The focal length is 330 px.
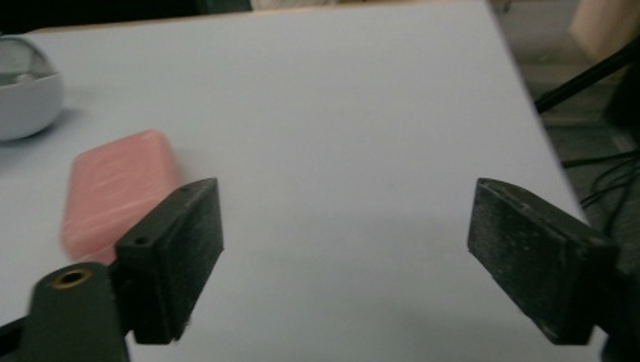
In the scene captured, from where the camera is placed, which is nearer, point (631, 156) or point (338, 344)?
point (338, 344)

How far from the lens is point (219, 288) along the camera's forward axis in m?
0.141

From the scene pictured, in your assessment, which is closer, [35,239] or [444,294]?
[444,294]

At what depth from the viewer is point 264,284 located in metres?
0.140

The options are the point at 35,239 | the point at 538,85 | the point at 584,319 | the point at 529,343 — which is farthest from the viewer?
the point at 538,85

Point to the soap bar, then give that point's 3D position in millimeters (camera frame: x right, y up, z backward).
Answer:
(116,193), at (-96, -6, -155)

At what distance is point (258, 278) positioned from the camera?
5.61 inches

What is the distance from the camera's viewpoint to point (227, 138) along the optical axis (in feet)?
0.748

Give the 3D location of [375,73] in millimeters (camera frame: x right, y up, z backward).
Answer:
(46, 89, -271)

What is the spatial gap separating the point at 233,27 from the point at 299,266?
1.233ft

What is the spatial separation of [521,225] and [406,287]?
0.219 ft

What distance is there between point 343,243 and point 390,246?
2.1cm

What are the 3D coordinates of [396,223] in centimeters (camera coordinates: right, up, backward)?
(3.7, -2.1, -15.6)

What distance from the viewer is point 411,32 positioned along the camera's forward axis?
0.325 m

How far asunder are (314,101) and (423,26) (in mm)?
171

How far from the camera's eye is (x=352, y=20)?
37.8cm

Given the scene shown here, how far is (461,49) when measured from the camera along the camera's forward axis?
0.933 feet

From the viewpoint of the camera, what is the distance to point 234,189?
0.187 metres

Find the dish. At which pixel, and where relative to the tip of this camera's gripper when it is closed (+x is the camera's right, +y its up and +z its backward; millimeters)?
(26, 94), offset (-232, 73, -136)
